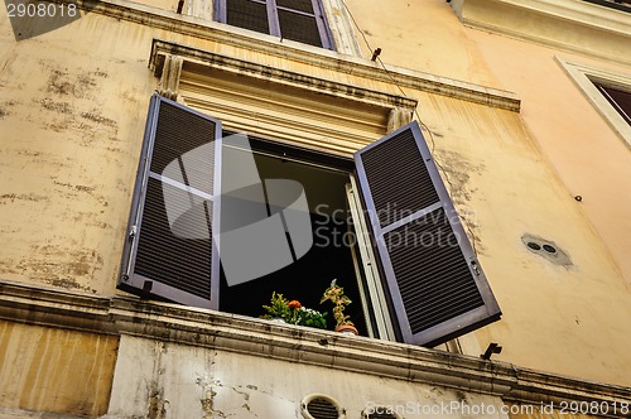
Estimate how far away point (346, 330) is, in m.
4.89
